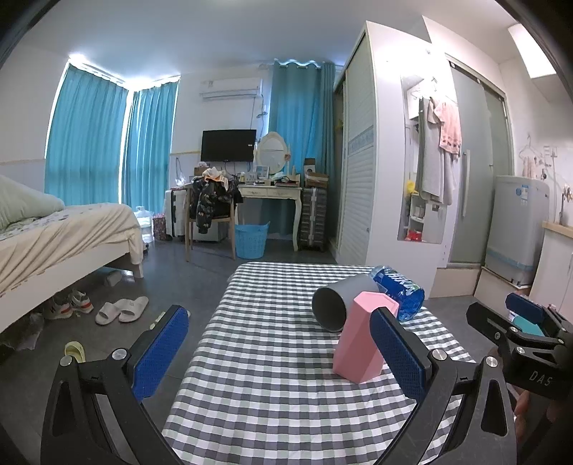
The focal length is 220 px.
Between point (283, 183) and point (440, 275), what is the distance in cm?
185.0

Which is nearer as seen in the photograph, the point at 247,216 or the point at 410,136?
the point at 410,136

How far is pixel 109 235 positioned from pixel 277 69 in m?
2.873

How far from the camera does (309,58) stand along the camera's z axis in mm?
2166

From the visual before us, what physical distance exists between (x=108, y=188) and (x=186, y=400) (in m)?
3.687

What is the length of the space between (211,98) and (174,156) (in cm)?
100.7

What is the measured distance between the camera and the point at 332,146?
2.518 metres

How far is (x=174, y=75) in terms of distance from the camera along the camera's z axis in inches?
95.60

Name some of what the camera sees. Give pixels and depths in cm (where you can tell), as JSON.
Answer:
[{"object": "wardrobe", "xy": [379, 161], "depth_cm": 115.3}, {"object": "checkered table", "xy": [272, 358], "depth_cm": 25.2}, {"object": "pink faceted cup", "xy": [359, 336], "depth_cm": 20.5}, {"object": "bed", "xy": [53, 236]}, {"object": "grey cup", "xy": [340, 302]}, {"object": "blue water bottle", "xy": [398, 291]}]

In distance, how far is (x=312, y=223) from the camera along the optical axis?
95.66 inches

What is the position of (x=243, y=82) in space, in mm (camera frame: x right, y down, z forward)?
(-478, -2211, 2379)

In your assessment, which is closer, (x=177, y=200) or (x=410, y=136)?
(x=410, y=136)

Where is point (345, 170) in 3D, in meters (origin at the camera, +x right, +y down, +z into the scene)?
(0.657, -0.737, 2.010)

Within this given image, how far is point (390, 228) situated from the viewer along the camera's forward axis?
124.8 centimetres

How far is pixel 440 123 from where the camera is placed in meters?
0.980

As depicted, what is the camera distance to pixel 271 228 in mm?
2867

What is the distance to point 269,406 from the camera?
178 mm

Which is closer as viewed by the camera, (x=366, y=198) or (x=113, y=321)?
(x=113, y=321)
